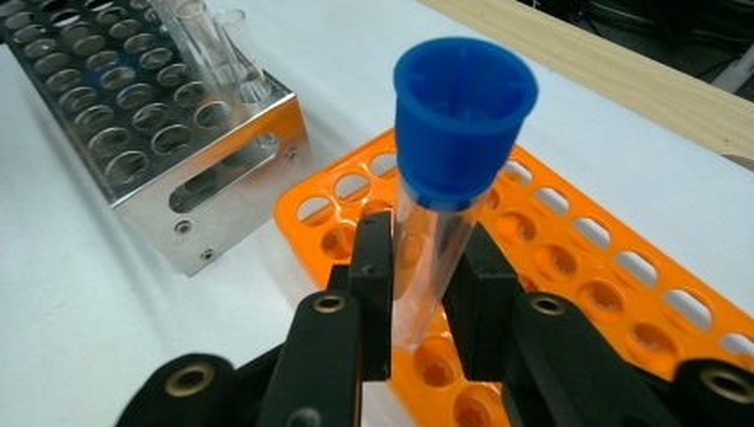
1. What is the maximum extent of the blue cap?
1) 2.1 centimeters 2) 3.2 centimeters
1)
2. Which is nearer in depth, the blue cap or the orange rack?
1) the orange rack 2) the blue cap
2)
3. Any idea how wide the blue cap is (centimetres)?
1.4 centimeters
